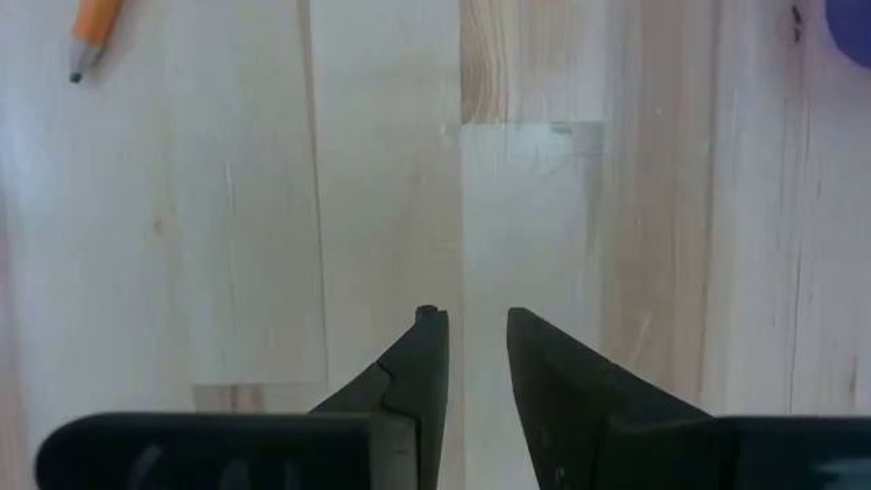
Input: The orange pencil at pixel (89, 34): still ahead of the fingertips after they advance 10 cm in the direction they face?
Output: nope
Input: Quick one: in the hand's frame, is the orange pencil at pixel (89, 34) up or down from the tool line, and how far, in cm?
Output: Move the gripper 6.9 cm up.
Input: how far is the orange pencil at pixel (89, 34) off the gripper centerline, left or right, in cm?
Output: Probably 10.9 cm to the left.
